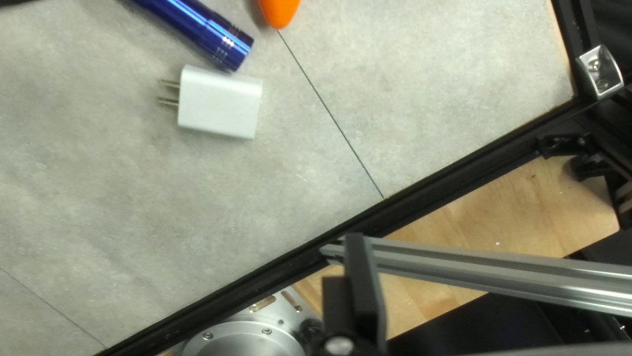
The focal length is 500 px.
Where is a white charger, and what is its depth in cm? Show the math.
Pixel: (217, 103)
Edge pixels: (203, 130), (214, 71)
Size in the image = √((214 − 203)² + (130 − 71)²) = 60 px
Actual size ≈ 3.9 cm
Distance = focal length × actual size / size in the image = 500 × 3.9 / 60 = 32.5 cm
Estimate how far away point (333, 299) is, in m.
0.129
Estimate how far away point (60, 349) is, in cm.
47.4
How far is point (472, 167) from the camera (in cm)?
38.0
